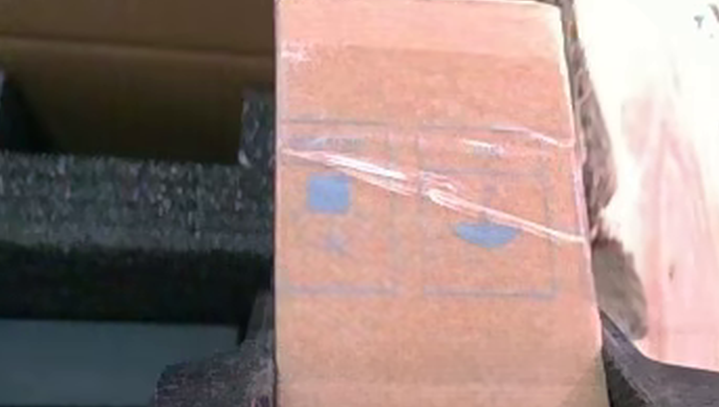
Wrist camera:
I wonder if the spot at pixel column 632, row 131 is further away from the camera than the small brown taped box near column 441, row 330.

yes

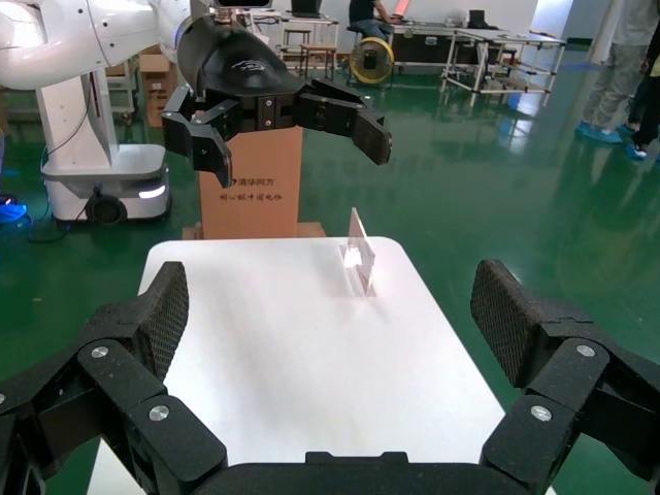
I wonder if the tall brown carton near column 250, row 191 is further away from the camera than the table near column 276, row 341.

yes

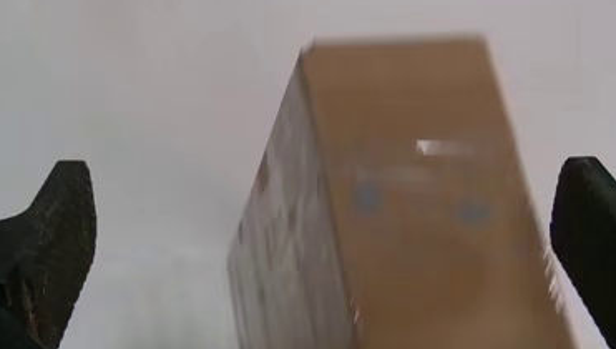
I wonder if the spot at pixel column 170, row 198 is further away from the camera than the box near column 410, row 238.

yes

